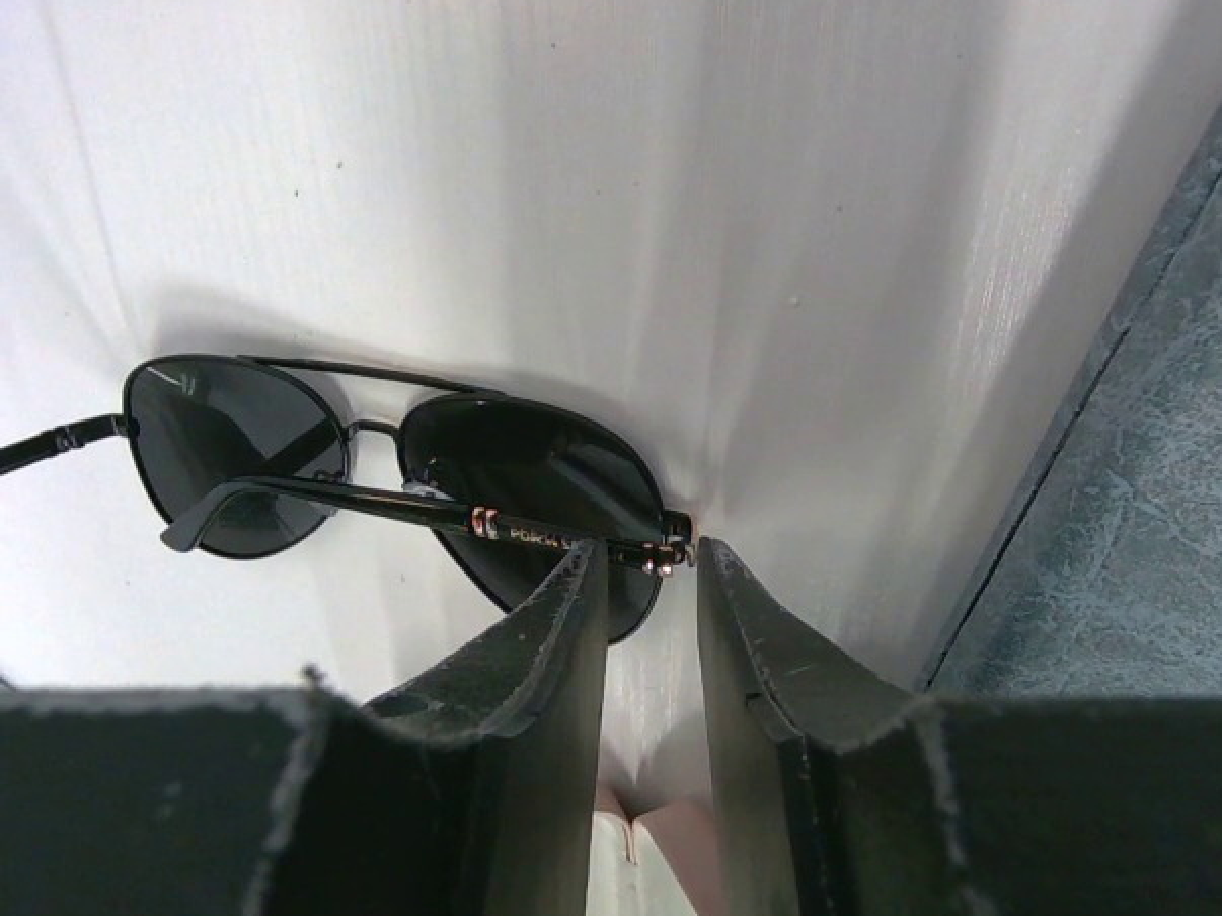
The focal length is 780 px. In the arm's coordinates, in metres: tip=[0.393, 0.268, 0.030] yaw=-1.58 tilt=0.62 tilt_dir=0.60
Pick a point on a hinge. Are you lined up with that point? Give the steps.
Hinge: at (669, 550)
Spot straight below the gripper: (647, 525)
Offset right in the image: about 0.005 m
Offset up in the image: about -0.004 m
Image right, in the arm's axes = (cos(yaw), sin(yaw)) = (cos(-1.58), sin(-1.58)) = (-0.009, -1.000)
Image up, in the arm's axes = (-sin(yaw), cos(yaw)) = (1.000, -0.009)
Move = offset right * image right + offset up * image up = 0.005 * (-0.009, -1.000) + (-0.004) * (1.000, -0.009) = (-0.004, -0.005) m
Goal = tip + move = (0.393, 0.268) + (-0.004, -0.005) = (0.389, 0.263) m
Distance to move = sqrt((-0.004)^2 + (-0.005)^2) = 0.006 m
Lined up (within 0.02 m)? 0.006 < 0.02, so yes
